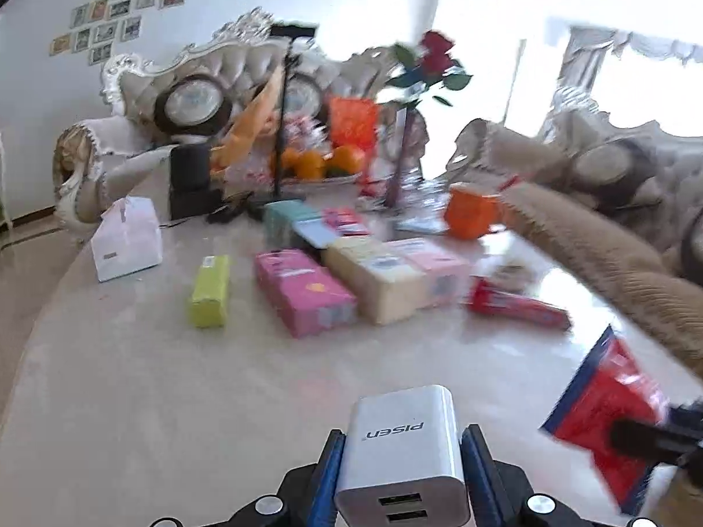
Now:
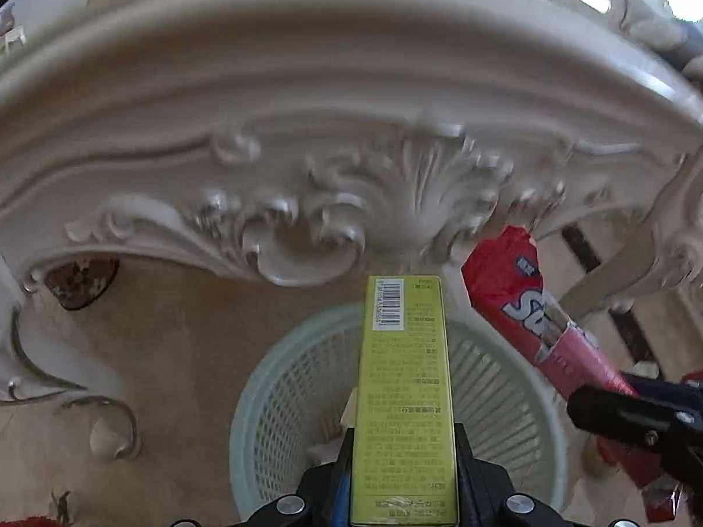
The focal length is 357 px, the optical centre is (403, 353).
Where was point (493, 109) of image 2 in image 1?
out of view
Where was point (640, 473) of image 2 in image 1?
moved
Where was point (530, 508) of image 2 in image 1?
on the gripper
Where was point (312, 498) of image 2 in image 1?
on the gripper
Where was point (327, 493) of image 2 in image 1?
on the gripper
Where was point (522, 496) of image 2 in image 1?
on the gripper
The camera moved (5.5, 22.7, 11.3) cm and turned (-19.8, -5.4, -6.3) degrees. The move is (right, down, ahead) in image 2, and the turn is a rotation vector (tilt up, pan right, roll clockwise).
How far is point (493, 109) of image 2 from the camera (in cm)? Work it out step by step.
Same point in image 1: out of view, so can't triangulate
Depth: about 15.0 cm
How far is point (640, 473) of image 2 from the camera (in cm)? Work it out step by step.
Same point in image 1: it moved, so can't triangulate
Depth: about 11.7 cm
